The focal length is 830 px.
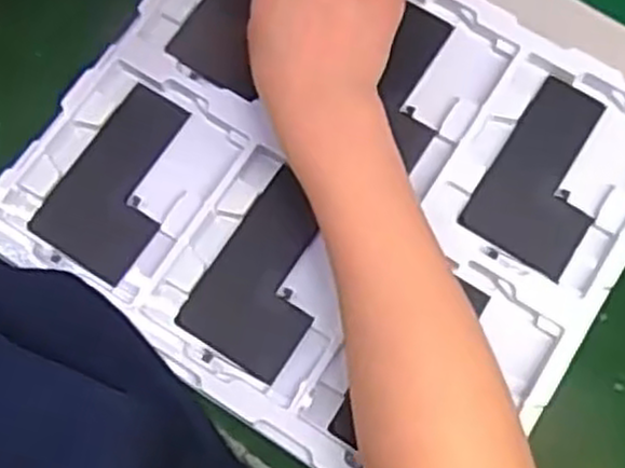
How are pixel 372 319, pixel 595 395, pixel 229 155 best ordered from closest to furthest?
pixel 372 319
pixel 595 395
pixel 229 155

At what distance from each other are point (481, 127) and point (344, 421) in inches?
7.28

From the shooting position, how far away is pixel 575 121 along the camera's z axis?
480 millimetres

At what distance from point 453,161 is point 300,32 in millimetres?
118

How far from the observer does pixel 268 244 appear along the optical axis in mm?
466

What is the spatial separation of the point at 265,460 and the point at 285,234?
0.123 metres

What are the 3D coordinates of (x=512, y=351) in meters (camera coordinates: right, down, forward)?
(0.108, 0.063, 0.445)

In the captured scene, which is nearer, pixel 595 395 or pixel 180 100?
pixel 595 395

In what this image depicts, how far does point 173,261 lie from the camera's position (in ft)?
1.531

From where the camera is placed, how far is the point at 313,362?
44.6 centimetres

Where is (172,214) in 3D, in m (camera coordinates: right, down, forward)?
(-0.080, -0.011, 0.475)

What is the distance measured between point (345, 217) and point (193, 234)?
115 mm

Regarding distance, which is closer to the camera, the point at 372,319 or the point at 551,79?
the point at 372,319

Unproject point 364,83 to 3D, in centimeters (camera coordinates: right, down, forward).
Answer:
(2.6, -7.7, 42.1)

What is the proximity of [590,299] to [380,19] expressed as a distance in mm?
187

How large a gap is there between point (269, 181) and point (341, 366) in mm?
114

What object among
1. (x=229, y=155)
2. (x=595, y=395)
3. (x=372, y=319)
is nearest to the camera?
(x=372, y=319)

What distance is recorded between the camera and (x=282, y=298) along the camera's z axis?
458 mm

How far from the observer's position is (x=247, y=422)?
43.5 cm

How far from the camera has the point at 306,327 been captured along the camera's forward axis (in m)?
0.453

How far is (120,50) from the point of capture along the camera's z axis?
499 mm

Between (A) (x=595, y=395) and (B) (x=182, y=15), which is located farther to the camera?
(B) (x=182, y=15)

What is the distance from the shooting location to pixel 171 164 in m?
0.484
